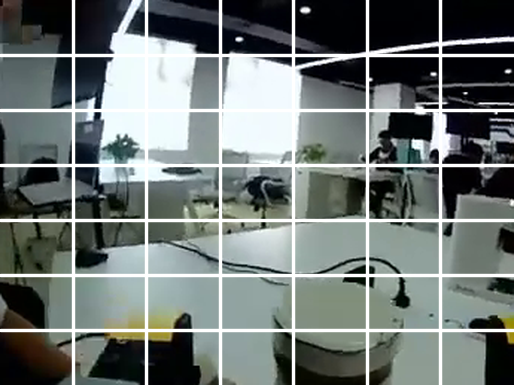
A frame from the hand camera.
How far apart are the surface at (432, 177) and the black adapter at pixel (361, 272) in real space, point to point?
Estimated: 1.97 metres.
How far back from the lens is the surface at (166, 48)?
That's 4.63 metres.
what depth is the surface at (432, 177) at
Roughly 2.16 metres from the viewpoint.
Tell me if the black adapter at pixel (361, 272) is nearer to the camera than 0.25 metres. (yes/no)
no
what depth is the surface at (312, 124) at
The surface at (312, 124) sits about 5.85 metres away.
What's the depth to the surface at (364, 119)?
Roughly 6.21 metres from the viewpoint.
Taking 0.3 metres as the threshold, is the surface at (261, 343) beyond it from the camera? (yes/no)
yes
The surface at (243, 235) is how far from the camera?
Depth: 1.05 metres.
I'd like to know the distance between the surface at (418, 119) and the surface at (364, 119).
About 2.45 metres apart.
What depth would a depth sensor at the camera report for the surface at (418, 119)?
I'd estimate 3.82 metres.
